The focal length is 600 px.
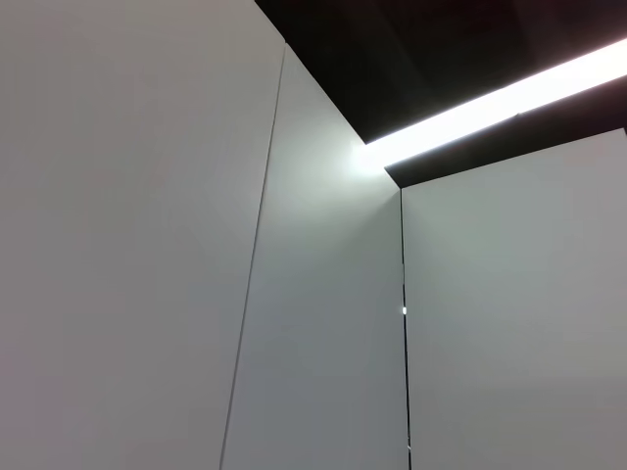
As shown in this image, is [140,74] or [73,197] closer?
[73,197]

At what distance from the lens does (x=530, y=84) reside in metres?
2.602

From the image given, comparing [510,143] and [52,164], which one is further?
[510,143]

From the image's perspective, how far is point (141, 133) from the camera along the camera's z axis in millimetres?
567

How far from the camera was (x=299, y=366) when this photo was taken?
715 mm

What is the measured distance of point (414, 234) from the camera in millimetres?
1141

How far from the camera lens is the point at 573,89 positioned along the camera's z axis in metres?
2.548

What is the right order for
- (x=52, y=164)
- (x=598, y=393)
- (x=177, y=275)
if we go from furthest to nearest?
(x=598, y=393), (x=177, y=275), (x=52, y=164)

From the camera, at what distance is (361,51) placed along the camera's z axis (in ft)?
8.952

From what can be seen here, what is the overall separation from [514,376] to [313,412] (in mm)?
342

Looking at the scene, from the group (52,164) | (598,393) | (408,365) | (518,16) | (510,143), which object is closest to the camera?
(52,164)

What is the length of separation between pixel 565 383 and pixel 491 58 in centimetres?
211.9

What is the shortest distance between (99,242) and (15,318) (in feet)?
0.318

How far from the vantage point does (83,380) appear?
45.5cm

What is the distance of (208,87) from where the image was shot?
678 mm

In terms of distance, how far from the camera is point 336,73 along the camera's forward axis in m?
2.897

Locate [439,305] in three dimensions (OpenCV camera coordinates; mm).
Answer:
(228, 118, 1028)

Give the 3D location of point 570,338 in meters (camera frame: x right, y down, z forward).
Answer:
(0.378, 0.145, 0.864)

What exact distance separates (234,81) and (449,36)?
6.817 ft

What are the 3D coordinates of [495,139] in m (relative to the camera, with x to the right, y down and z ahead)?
(1.021, -0.533, 3.255)

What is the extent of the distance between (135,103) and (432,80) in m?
2.471

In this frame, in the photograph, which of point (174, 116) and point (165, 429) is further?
point (174, 116)

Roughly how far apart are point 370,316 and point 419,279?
7.65 inches
